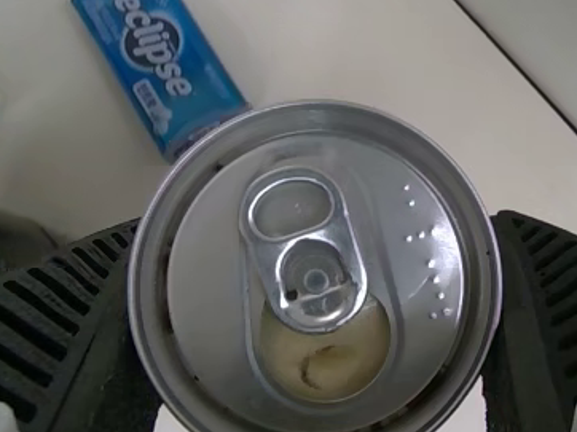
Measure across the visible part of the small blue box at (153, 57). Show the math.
Real size: about 3.7 cm
Endpoints: (119, 79), (199, 29)
Size in the image = sqrt((199 - 119)^2 + (79 - 29)^2) = 94 px
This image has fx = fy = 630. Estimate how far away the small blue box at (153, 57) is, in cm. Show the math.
Distance = focal length * real size / size in the image = 630 * 3.7 / 94 = 24.8 cm
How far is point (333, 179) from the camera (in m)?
0.094
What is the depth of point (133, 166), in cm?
25.9
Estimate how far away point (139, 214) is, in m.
0.254
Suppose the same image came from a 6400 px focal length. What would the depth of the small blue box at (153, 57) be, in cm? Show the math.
Distance = focal length * real size / size in the image = 6400 * 3.7 / 94 = 251.9 cm
